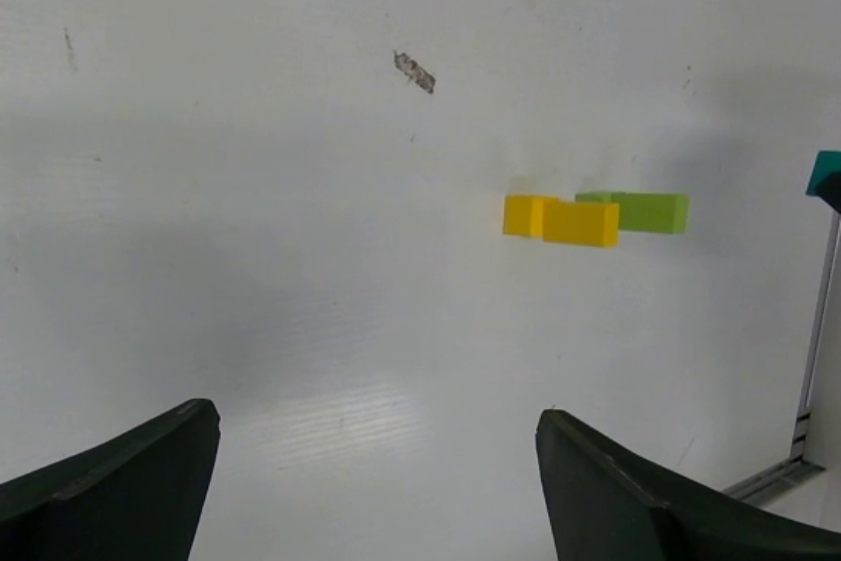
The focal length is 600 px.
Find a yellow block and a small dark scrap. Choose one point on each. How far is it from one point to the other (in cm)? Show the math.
Yellow block: pixel (576, 223), depth: about 36.0 cm
Small dark scrap: pixel (406, 65), depth: about 33.4 cm
Gap in the image plane: about 13.1 cm
Depth gap = 36.0 - 33.4 = 2.6 cm
Distance = sqrt(gap in the image plane^2 + depth gap^2) = sqrt(13.1^2 + 2.6^2) = 13.4 cm
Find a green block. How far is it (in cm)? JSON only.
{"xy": [645, 213], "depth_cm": 39.4}
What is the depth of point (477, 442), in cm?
42.8
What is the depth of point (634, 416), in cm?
52.9
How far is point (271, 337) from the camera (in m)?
0.326
